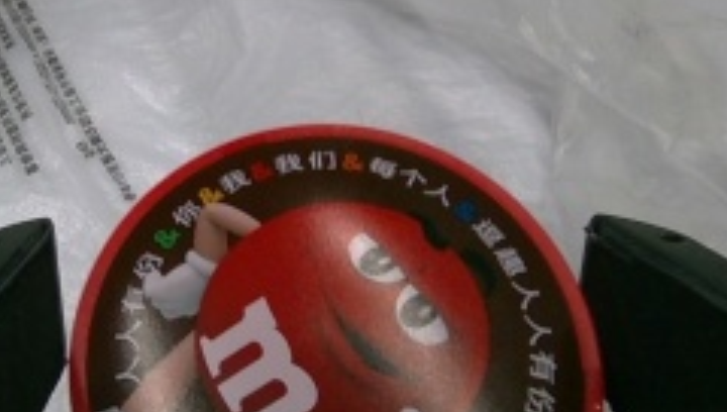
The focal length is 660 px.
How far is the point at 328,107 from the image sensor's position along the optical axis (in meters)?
0.188

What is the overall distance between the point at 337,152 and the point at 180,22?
12.7cm

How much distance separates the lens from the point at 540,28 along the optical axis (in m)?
0.213

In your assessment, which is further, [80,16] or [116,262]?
[80,16]

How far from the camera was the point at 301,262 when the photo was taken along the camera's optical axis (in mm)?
81

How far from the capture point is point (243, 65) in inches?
7.56

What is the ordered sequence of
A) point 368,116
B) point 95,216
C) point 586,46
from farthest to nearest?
point 586,46 → point 368,116 → point 95,216

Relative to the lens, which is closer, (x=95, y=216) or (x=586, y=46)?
(x=95, y=216)

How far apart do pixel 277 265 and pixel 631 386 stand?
0.045m

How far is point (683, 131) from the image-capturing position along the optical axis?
0.661 feet

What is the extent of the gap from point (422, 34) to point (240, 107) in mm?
61

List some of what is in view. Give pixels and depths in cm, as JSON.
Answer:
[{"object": "small red-lidded round candy tub", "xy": [331, 355], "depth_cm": 7.6}]

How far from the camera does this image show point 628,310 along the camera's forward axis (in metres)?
0.084

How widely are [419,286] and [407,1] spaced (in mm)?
148

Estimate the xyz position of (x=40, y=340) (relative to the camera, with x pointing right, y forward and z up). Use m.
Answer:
(-0.039, 0.074, -0.016)

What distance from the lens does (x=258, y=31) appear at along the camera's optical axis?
19.9 cm

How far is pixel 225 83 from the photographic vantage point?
188 millimetres

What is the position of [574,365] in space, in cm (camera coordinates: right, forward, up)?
(2.3, 7.8, -1.8)
